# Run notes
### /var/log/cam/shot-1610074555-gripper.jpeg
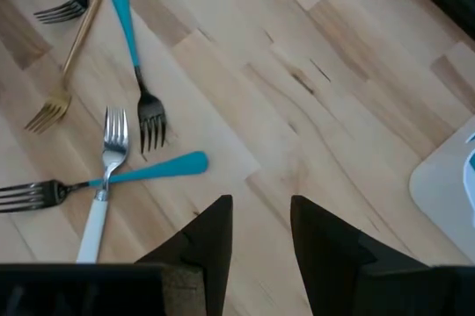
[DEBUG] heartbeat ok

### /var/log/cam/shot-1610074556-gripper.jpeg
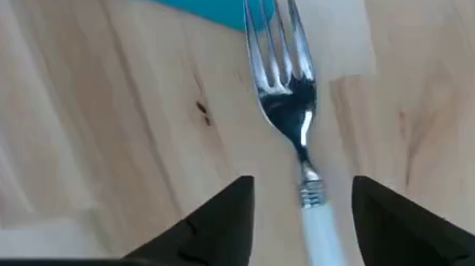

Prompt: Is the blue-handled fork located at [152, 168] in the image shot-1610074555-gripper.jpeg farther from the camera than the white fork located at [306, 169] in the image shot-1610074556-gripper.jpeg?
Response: yes

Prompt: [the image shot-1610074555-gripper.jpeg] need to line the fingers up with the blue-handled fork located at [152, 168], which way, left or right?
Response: left

